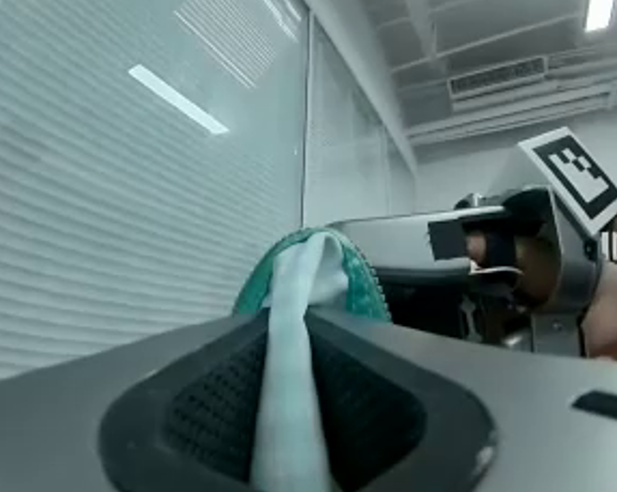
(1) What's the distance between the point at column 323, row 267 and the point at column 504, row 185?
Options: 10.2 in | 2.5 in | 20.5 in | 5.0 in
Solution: 5.0 in
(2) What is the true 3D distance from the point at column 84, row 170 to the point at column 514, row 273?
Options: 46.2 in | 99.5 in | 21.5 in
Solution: 21.5 in
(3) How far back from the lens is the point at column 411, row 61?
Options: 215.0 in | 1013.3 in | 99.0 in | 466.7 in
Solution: 99.0 in
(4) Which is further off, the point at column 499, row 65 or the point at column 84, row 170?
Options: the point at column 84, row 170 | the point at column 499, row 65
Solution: the point at column 499, row 65
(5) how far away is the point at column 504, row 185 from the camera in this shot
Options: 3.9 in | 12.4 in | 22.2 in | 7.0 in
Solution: 7.0 in
